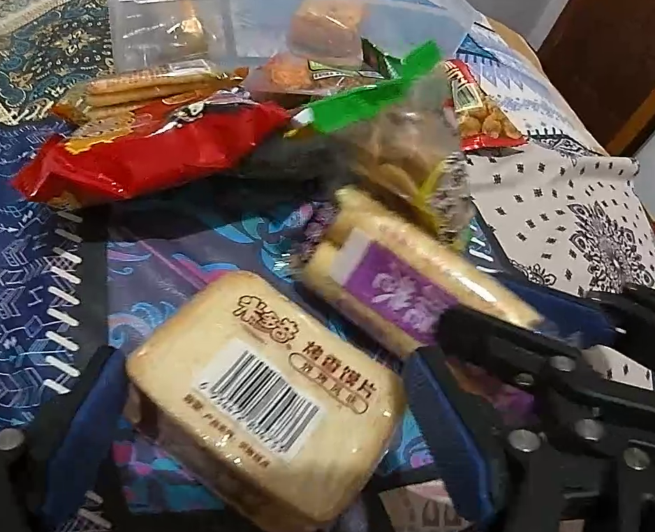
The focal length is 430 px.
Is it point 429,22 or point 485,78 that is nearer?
point 429,22

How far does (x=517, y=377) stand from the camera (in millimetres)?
120

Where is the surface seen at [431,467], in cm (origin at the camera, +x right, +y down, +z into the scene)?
(4.2, 7.9, 15.2)

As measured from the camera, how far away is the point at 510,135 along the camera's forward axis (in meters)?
0.269

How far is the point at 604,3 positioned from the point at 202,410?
2268 mm

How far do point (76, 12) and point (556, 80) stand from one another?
222.7 centimetres

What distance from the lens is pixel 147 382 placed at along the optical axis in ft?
0.335

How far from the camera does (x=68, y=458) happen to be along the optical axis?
0.065 meters

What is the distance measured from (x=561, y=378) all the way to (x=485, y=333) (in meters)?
0.033

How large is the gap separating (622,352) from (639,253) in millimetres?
183

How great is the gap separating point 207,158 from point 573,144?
309mm

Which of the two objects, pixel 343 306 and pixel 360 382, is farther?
pixel 343 306

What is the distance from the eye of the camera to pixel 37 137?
196 millimetres

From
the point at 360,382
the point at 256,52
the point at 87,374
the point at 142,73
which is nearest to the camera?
the point at 87,374

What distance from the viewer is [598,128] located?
1.673m

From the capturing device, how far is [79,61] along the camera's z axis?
23.5cm

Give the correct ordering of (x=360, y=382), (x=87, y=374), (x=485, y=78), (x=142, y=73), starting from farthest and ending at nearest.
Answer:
(x=485, y=78), (x=142, y=73), (x=360, y=382), (x=87, y=374)

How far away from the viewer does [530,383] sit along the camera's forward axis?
0.117 metres

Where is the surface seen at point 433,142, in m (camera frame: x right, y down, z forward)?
(0.042, -0.047, 0.159)

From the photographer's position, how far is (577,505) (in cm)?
6.8

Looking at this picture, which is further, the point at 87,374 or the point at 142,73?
the point at 142,73

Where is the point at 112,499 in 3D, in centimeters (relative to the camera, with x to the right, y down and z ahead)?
(-6.9, 8.1, 11.6)

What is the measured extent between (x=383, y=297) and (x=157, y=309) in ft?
0.284
